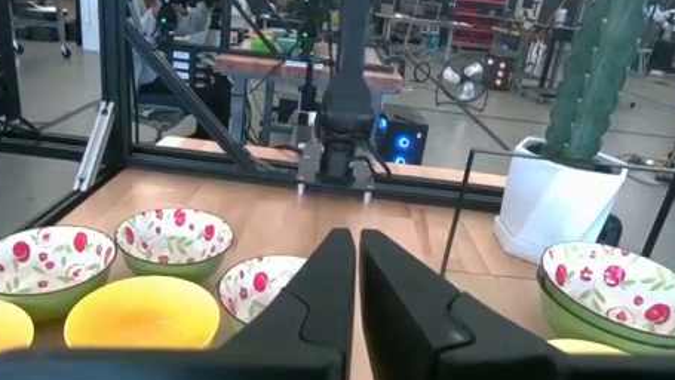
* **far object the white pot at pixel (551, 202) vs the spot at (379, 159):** the spot at (379, 159)
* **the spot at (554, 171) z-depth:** 584 millimetres
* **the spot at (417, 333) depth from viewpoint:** 65 millimetres
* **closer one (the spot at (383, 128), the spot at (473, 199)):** the spot at (473, 199)
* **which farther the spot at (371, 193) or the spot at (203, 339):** the spot at (371, 193)
